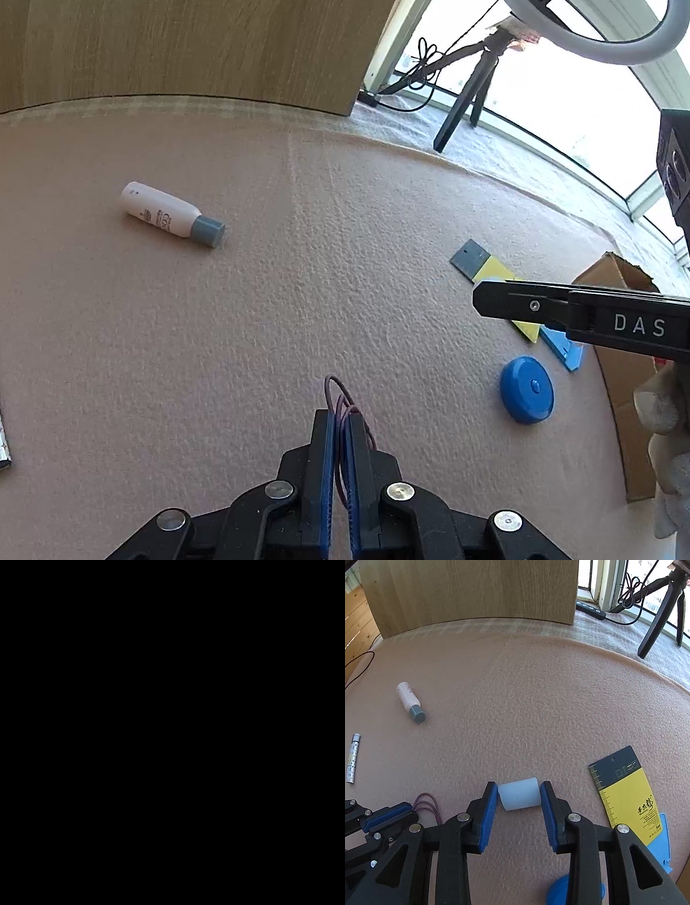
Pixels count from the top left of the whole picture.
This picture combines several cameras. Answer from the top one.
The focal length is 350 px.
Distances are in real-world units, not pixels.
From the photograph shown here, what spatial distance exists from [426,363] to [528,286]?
0.082m

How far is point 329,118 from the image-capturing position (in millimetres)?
352

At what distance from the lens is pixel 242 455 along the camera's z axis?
140mm

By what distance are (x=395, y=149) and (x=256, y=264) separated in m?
0.220

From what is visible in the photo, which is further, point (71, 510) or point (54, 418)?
point (54, 418)

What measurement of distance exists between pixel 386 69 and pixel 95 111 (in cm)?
35.8

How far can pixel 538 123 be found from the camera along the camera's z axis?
0.586m

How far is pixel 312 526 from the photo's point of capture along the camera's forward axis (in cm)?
6.1

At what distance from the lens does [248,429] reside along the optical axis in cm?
14.8

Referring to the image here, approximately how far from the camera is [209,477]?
0.421 feet

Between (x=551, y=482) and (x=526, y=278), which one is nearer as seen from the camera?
(x=551, y=482)

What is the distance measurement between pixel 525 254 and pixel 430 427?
23.4cm

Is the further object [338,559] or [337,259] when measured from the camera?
[337,259]

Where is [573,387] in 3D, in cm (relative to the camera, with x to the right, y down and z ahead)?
(20.3, 8.7, 24.8)

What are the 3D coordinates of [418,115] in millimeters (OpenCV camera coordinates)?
(105, -238, 453)

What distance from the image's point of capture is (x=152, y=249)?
0.186 meters

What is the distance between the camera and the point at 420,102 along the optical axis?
493mm
